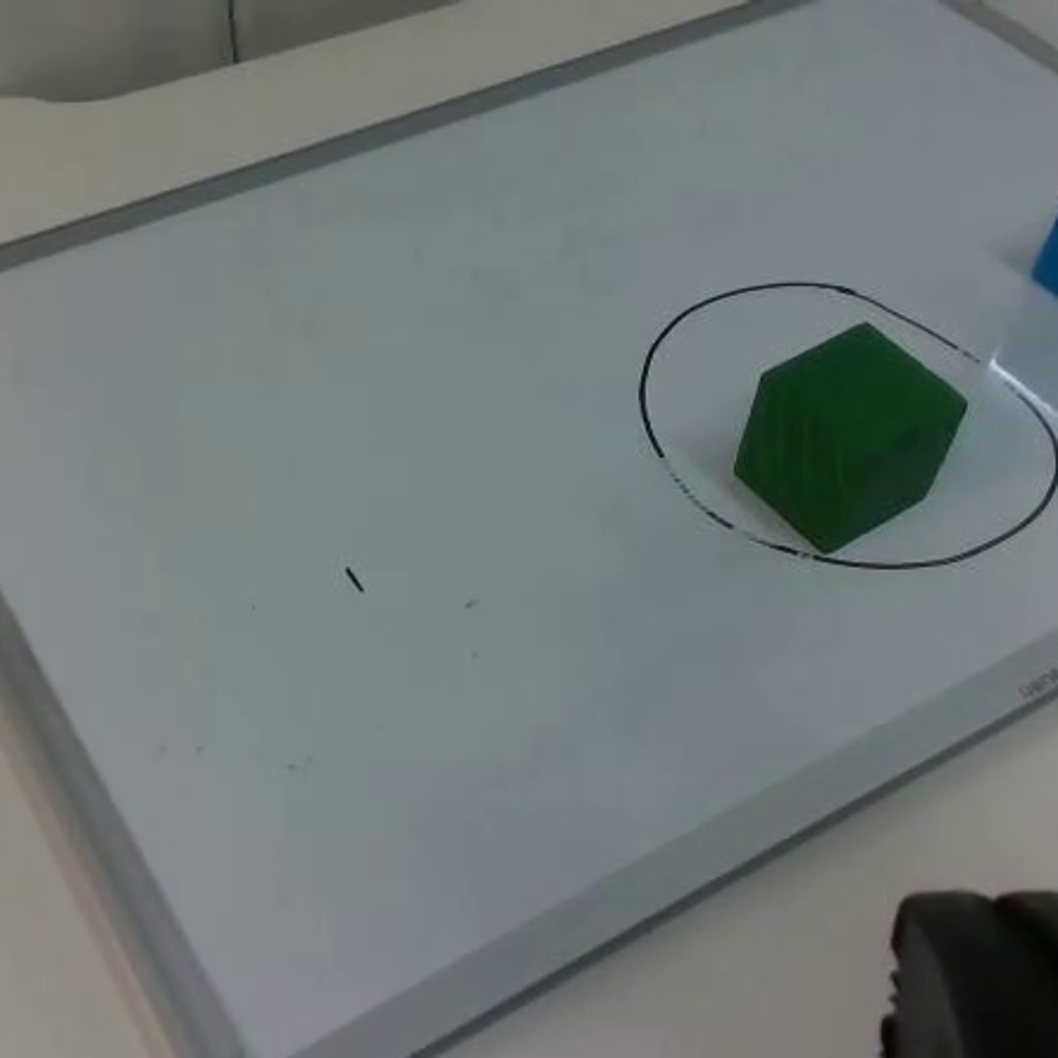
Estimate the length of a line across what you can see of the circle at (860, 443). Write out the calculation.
Actual size ≈ 15.7 cm
Edges: (653, 340), (1026, 527)
Size in pixels = √((1026 - 653)² + (527 - 340)²) = 417 px
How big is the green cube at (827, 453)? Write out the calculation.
Actual size ≈ 6.7 cm
Edges: (778, 510), (912, 358)
Size in pixels = √((912 - 778)² + (510 - 358)²) = 203 px
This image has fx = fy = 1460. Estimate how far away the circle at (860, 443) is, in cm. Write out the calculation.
Distance = focal length · actual size / size in pixels = 1460 · 15.7 / 417 = 55.0 cm
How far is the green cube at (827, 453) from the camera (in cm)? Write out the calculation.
Distance = focal length · actual size / size in pixels = 1460 · 6.7 / 203 = 48.2 cm
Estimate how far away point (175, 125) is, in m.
0.695
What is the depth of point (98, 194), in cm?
65.8
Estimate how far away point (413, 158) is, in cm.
66.8
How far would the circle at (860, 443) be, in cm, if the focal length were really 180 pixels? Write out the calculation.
Distance = focal length · actual size / size in pixels = 180 · 15.7 / 417 = 6.8 cm
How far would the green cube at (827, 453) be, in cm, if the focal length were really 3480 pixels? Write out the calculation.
Distance = focal length · actual size / size in pixels = 3480 · 6.7 / 203 = 114.9 cm
